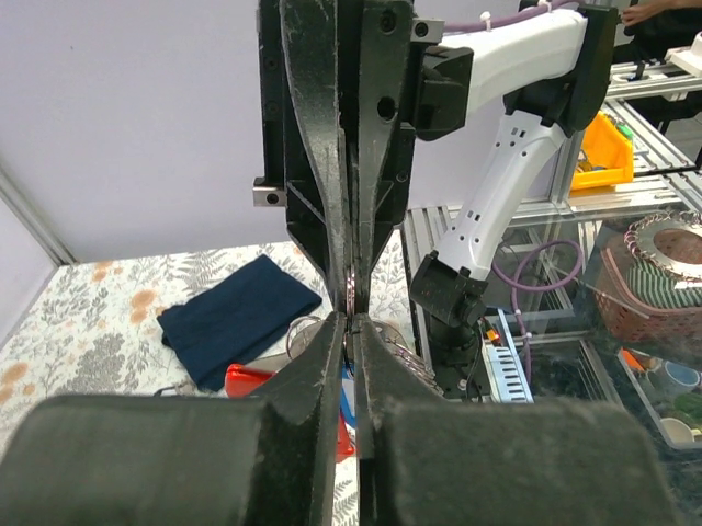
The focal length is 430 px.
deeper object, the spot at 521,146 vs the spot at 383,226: The spot at 521,146.
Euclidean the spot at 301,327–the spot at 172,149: 395 millimetres.
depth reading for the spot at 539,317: 632 millimetres.
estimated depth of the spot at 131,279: 816 millimetres.
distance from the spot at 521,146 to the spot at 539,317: 279 millimetres.
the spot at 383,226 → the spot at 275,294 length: 522 millimetres.
